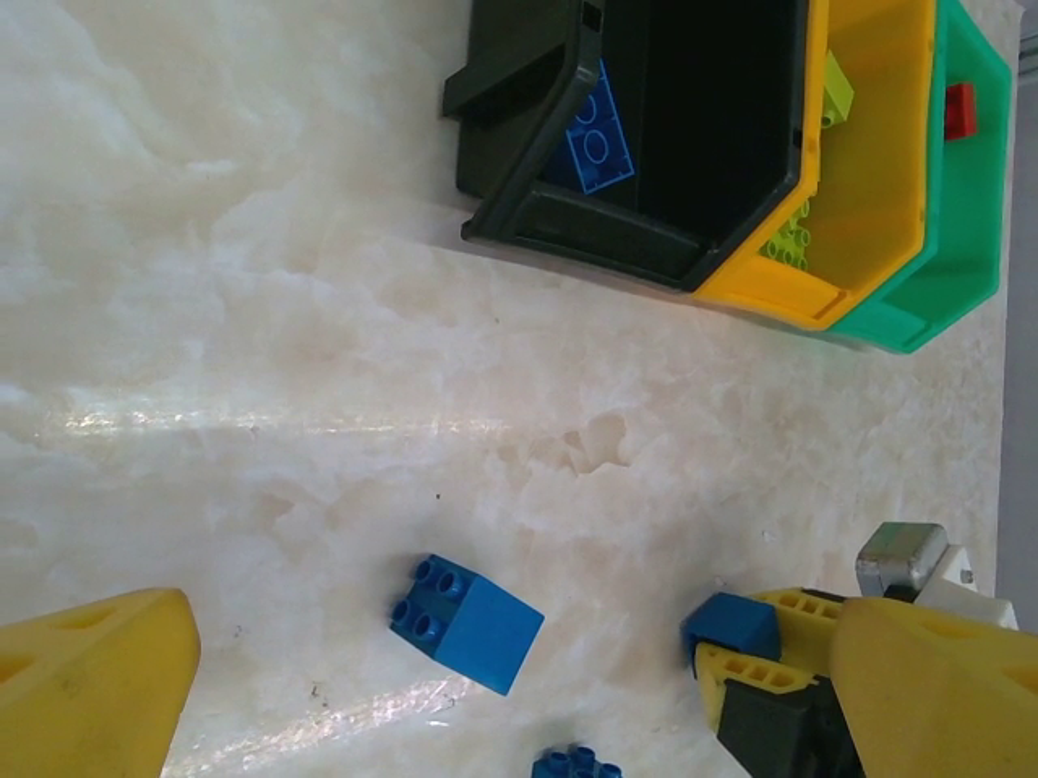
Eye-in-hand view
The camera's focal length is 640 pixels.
Someone says the smooth plastic blue brick near (456, 616) is farther from the camera than the lime green lego near (837, 104). Are they right?
no
Imagine showing someone this image flipped left-to-right; which object would they see farther left, the lime green lego near (837, 104) or the smooth plastic blue brick near (456, 616)?
the lime green lego
Would pushing the smooth plastic blue brick near (456, 616) toward the lime green lego near (837, 104) send it rightward in this image?
yes
With only the camera's flash lighting them and equally reflective surfaces, which should I tell someone will look brighter, the smooth plastic blue brick near (456, 616) or the lime green lego near (837, 104)?
the smooth plastic blue brick
Would shoving the black bin near (704, 72) rightward bring it closer to the middle of the picture?
no
